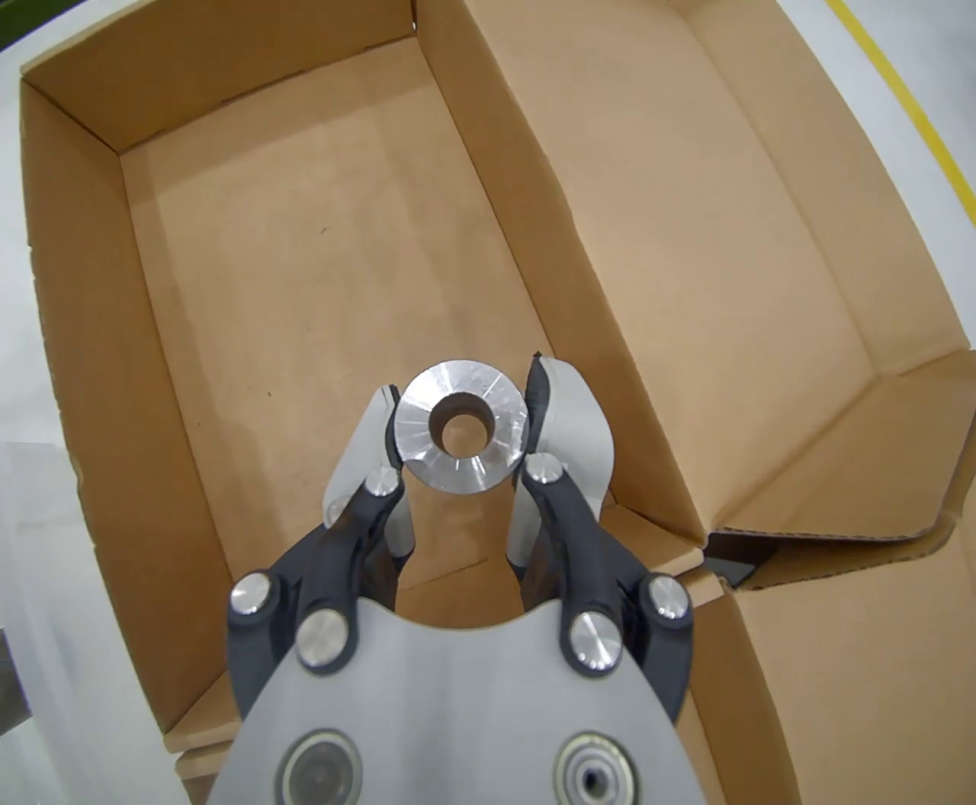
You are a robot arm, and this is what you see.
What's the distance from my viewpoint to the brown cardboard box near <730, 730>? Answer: 15.4 centimeters
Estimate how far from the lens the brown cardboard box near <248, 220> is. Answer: 20.5 centimeters
